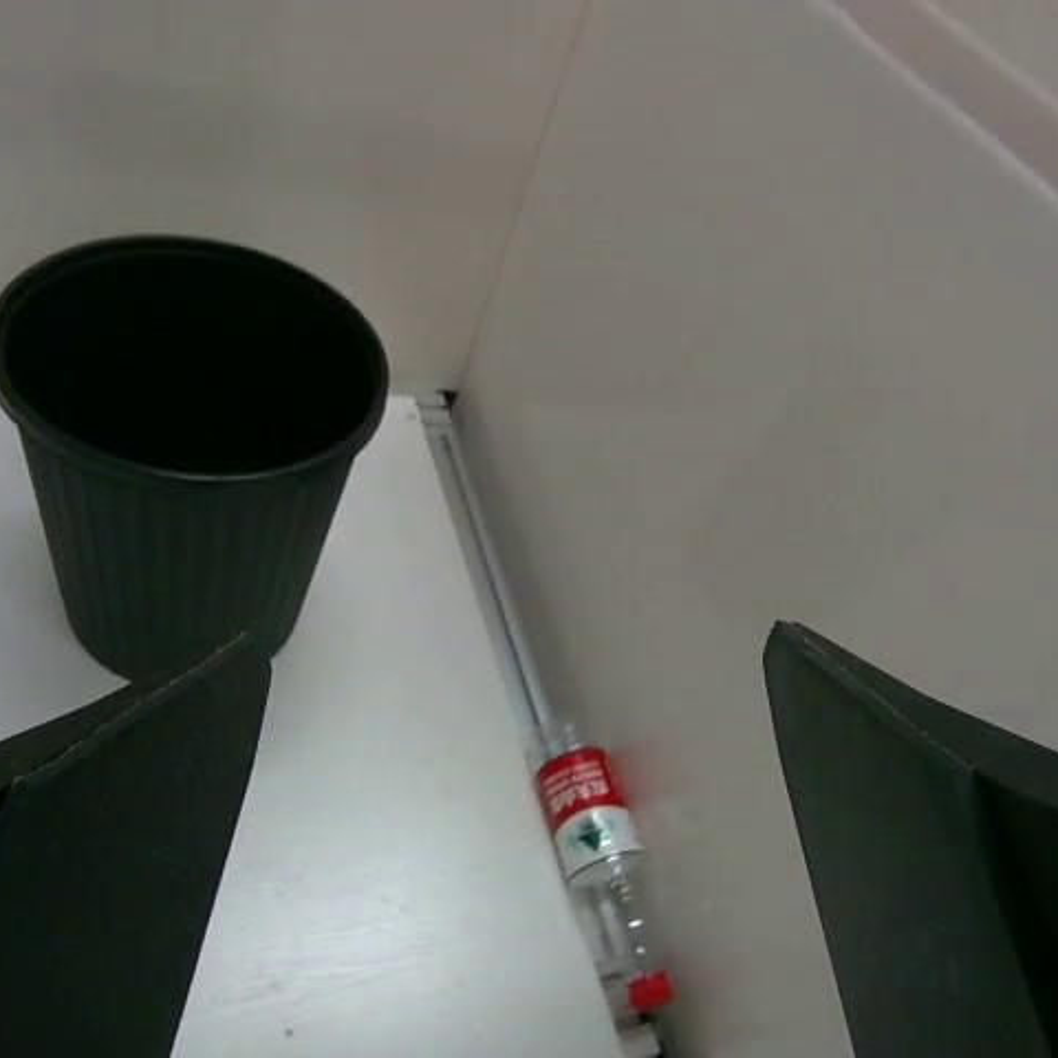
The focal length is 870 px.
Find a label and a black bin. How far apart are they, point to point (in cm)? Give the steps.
Label: at (591, 825), depth ≈ 66.7 cm
Black bin: at (195, 391), depth ≈ 68.2 cm
Difference across the image ≈ 45.7 cm
Depth difference = 68.2 − 66.7 = 1.5 cm
Total distance = √(difference across the image² + depth difference²) = √(45.7² + 1.5²) = 45.7 cm
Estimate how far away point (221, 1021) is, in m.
0.543
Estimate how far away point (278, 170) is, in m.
0.776
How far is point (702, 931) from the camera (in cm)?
61.8
